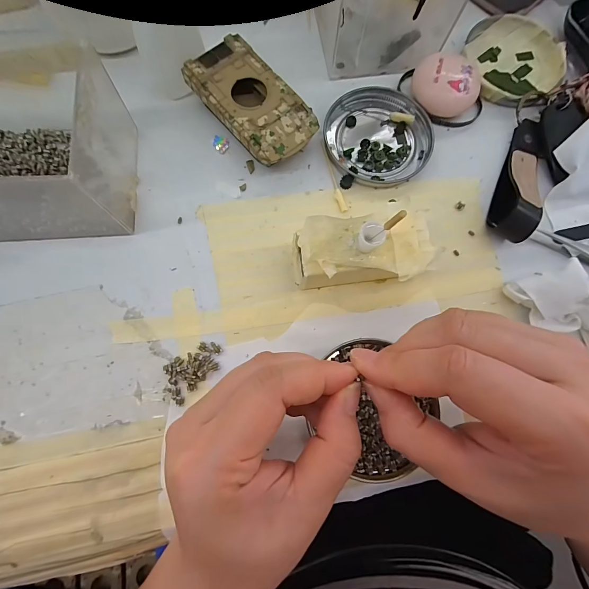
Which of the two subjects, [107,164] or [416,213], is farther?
[107,164]

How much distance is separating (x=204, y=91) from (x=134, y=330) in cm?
16.8

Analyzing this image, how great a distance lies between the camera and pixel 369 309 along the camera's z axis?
21.6 cm

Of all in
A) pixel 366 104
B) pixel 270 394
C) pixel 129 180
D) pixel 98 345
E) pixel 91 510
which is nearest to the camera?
pixel 270 394

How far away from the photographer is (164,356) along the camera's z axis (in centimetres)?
20.6

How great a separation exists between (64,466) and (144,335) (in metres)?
0.083

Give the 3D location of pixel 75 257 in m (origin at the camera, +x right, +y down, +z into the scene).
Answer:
(-0.145, -0.024, 0.216)

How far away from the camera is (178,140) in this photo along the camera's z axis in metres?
0.239

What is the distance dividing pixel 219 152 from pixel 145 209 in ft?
0.222

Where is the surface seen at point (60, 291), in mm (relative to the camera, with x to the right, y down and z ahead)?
(-152, -2, 212)

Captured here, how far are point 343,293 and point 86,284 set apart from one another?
17.1 cm

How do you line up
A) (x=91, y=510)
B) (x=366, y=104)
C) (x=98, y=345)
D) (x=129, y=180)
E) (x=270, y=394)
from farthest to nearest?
1. (x=366, y=104)
2. (x=129, y=180)
3. (x=98, y=345)
4. (x=91, y=510)
5. (x=270, y=394)

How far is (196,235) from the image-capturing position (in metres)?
0.225

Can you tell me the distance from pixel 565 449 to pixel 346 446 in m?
0.073

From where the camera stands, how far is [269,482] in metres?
0.131

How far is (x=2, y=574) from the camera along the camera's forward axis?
17.6 cm

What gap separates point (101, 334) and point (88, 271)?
0.043 metres

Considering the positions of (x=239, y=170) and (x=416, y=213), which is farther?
(x=239, y=170)

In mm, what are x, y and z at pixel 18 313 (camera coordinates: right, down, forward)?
(-176, 12, 208)

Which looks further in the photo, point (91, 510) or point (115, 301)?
point (115, 301)

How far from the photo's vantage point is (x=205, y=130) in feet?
0.799

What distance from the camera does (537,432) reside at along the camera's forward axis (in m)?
0.105

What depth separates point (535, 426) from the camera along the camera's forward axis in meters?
0.105
